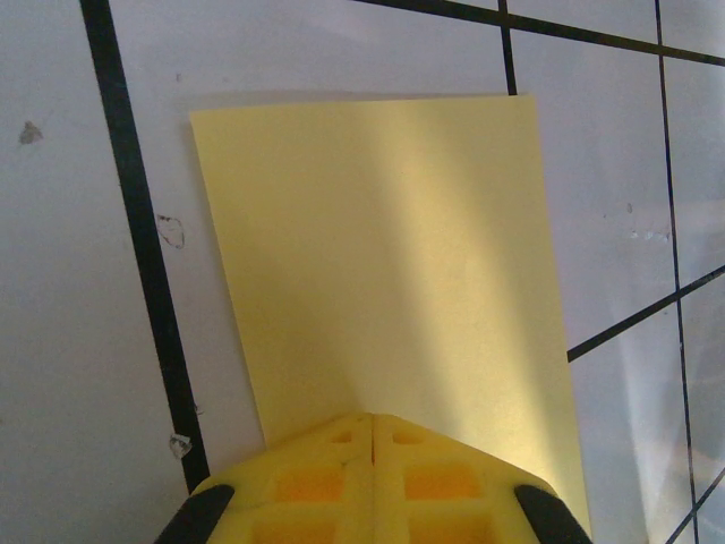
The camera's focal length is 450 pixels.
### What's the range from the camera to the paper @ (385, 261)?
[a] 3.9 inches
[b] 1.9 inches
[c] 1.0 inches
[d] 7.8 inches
a

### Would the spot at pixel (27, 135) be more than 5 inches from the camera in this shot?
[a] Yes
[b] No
b

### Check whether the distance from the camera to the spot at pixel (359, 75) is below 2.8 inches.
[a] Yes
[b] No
b

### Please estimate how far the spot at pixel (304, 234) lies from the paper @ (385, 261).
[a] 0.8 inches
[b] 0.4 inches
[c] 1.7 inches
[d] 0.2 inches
a

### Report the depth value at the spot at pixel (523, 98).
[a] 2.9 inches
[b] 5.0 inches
b

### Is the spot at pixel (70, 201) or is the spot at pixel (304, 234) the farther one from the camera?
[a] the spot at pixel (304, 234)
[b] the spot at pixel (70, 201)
a

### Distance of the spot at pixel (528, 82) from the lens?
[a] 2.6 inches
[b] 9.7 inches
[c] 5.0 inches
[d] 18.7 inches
c

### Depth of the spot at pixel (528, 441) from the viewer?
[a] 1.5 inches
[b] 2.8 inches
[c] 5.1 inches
c

